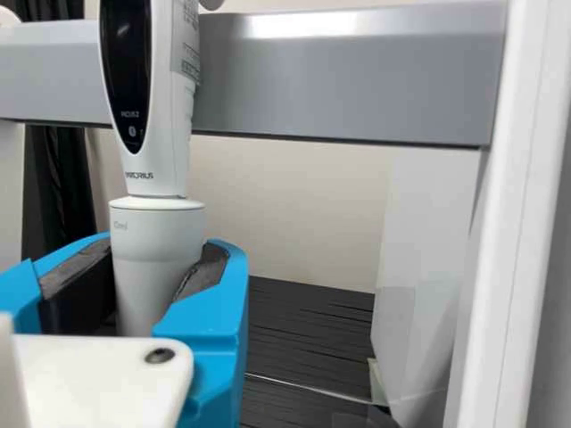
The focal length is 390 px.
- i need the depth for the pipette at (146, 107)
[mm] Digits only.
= 106
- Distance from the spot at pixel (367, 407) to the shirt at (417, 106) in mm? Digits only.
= Shirt not found
